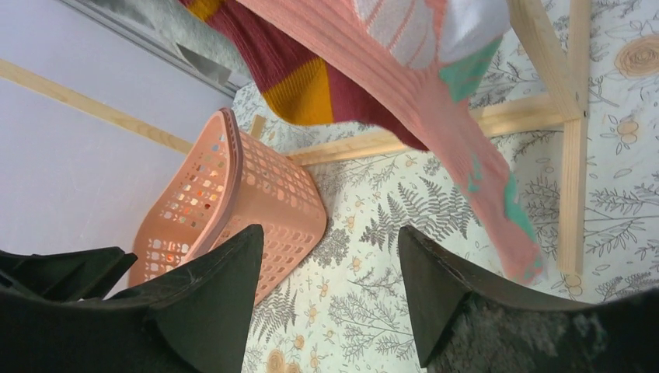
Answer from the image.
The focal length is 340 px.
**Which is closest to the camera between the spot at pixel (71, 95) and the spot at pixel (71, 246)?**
The spot at pixel (71, 95)

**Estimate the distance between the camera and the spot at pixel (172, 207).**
556mm

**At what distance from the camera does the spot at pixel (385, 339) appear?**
356mm

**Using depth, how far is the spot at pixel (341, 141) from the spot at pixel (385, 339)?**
276mm

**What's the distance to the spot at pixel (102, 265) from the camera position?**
371mm

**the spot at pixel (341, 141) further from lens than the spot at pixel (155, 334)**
Yes

